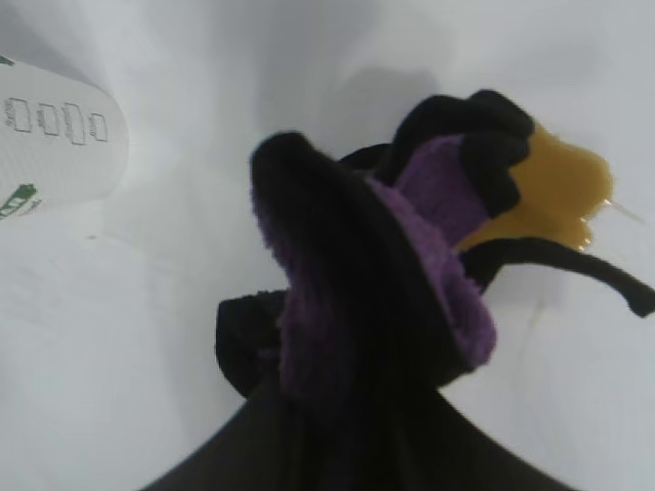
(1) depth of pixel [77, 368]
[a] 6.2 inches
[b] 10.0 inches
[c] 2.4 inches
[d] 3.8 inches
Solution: b
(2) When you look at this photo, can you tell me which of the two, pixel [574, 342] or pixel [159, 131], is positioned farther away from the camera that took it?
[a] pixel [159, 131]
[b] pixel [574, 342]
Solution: a
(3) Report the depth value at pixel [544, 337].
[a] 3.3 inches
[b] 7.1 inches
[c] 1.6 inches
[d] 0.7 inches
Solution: b
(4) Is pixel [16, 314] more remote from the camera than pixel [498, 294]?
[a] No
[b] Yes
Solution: b
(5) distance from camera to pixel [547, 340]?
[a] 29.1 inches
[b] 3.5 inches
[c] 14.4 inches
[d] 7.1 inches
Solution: d
